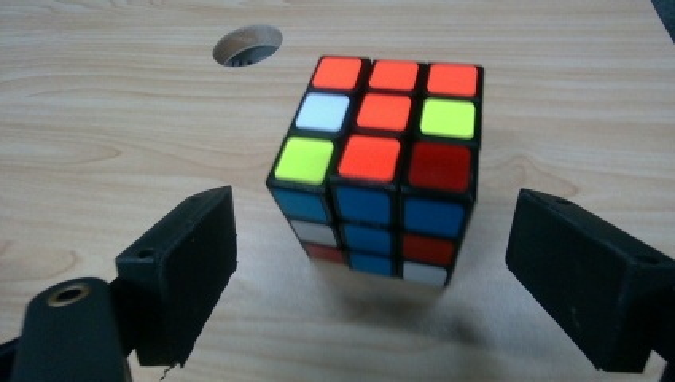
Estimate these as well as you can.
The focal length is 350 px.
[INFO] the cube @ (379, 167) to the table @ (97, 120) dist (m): 0.21
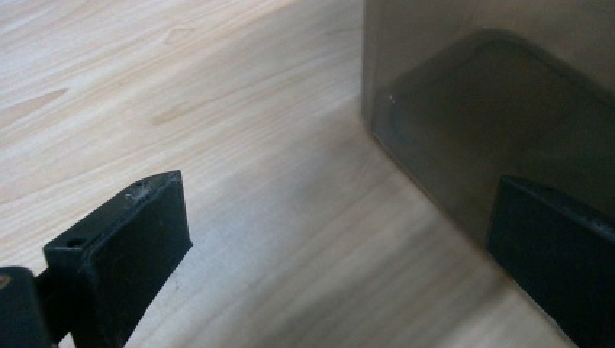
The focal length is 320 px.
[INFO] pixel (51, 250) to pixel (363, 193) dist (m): 0.12
